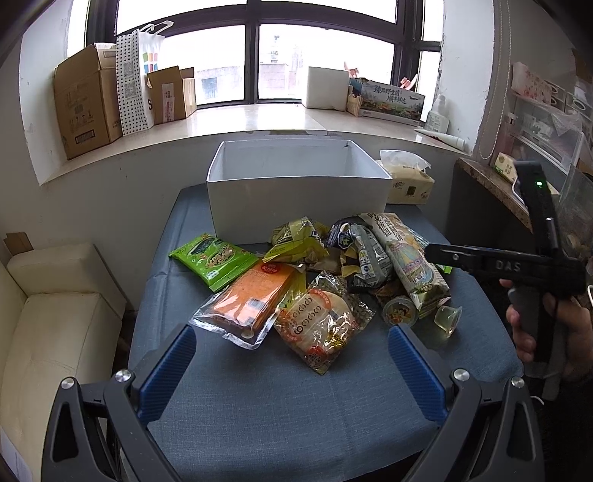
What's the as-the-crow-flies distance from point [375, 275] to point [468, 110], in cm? Around 79.0 centimetres
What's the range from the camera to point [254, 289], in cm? Around 26.8 centimetres
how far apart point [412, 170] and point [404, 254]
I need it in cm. Around 30.9 centimetres
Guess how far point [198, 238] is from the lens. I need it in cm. Around 37.0 centimetres
